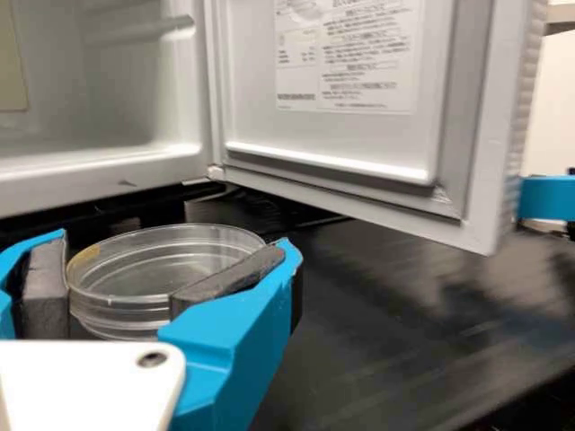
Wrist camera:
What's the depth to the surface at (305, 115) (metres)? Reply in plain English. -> In camera coordinates, the surface at (305, 115) has a depth of 0.350 m.
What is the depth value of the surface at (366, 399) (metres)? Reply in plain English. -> The surface at (366, 399) is at a depth of 0.196 m.
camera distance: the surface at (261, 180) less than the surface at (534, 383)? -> No
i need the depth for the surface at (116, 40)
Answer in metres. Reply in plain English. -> In this image, the depth of the surface at (116, 40) is roughly 0.561 m.
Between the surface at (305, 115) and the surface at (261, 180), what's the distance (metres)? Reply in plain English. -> Measured in 3D, the distance from the surface at (305, 115) to the surface at (261, 180) is 0.095 m.
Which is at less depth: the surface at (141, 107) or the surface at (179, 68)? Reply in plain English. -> In this photo, of the surface at (141, 107) and the surface at (179, 68), the one closer to the camera is the surface at (179, 68).
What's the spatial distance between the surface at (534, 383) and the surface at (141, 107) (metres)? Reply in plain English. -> The actual distance between the surface at (534, 383) and the surface at (141, 107) is close to 0.526 m.
